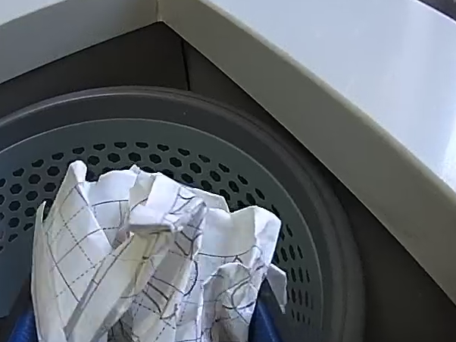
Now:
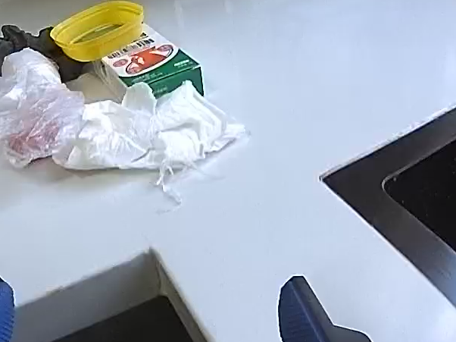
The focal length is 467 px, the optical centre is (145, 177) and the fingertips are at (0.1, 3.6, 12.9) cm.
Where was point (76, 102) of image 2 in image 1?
out of view
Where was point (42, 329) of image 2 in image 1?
[59, 40]
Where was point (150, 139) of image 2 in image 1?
out of view
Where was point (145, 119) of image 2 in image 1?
out of view
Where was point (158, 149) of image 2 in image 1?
out of view
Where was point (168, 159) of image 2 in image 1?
out of view
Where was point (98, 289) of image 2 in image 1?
[107, 1]
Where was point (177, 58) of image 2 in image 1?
out of view
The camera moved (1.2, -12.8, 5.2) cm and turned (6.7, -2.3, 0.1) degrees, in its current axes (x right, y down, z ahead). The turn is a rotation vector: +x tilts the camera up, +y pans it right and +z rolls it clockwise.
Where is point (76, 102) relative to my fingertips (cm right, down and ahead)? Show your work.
Match in image 1: out of view, so can't triangulate
Depth by eye ≈ 29.2 cm
Right of the camera = (x − centre x) × depth / focal length = (76 − 145) × 29.2 / 467 = -4.3 cm
Down from the camera = (y − centre y) × depth / focal length = (102 − 177) × 29.2 / 467 = -4.7 cm
From the fingertips = (right, down, depth) − fingertips = (-4.3, -4.7, 29.2) − (0.1, 3.6, 12.9) = (-4.4, -8.3, 16.3) cm
If I closed now, would that point be between the fingertips? no
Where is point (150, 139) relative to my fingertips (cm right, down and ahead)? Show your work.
Match in image 1: out of view, so can't triangulate
Depth by eye ≈ 27.1 cm
Right of the camera = (x − centre x) × depth / focal length = (150 − 145) × 27.1 / 467 = 0.3 cm
Down from the camera = (y − centre y) × depth / focal length = (139 − 177) × 27.1 / 467 = -2.2 cm
From the fingertips = (right, down, depth) − fingertips = (0.3, -2.2, 27.1) − (0.1, 3.6, 12.9) = (0.2, -5.8, 14.2) cm
If I closed now, would that point be between the fingertips? no
